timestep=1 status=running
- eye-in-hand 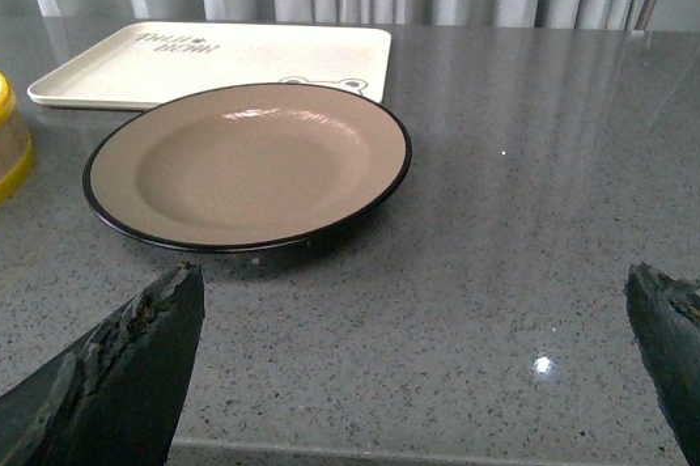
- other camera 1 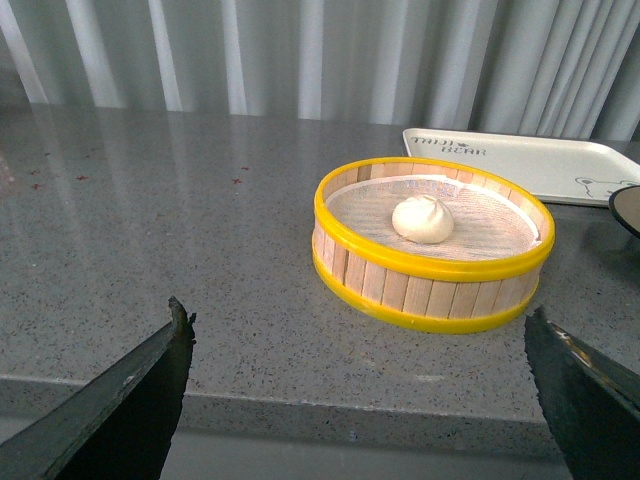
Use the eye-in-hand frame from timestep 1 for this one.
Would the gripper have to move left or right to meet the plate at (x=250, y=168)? left
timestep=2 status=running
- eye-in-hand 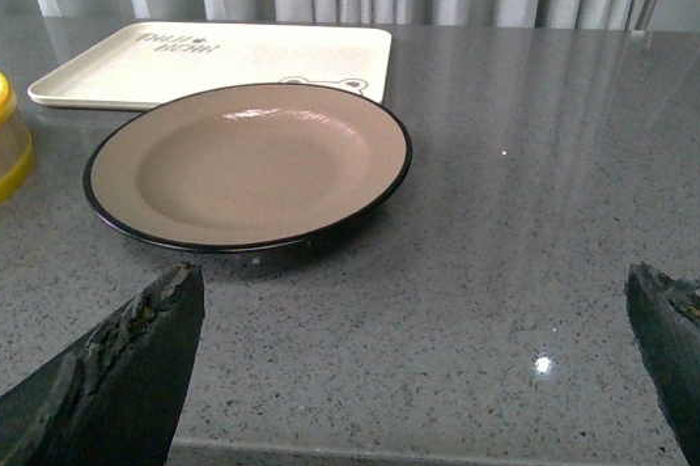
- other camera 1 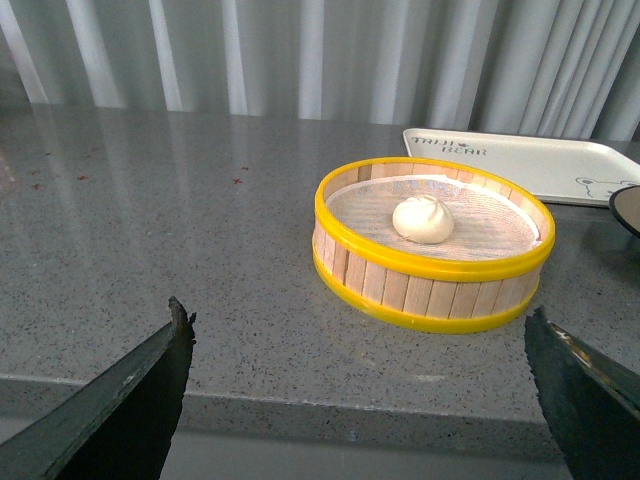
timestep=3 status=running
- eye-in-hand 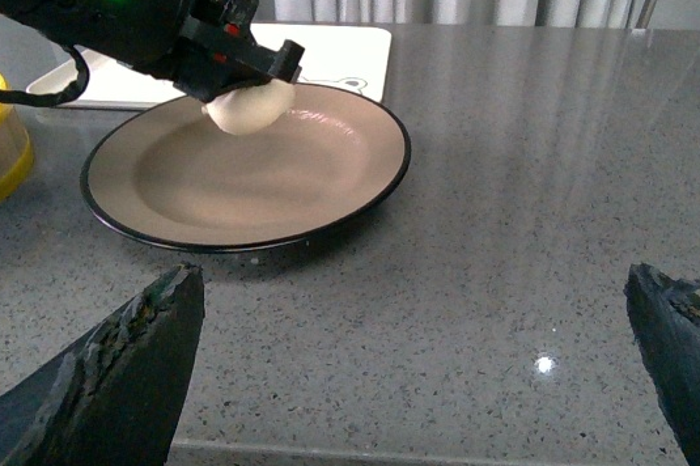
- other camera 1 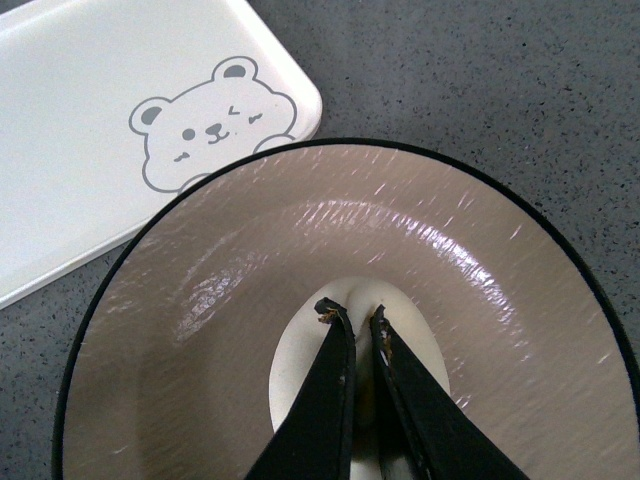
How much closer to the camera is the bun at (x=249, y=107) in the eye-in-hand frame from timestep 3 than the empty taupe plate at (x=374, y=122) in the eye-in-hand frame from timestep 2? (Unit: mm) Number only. 110
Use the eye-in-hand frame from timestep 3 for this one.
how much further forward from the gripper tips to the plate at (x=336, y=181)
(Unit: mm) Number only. 245
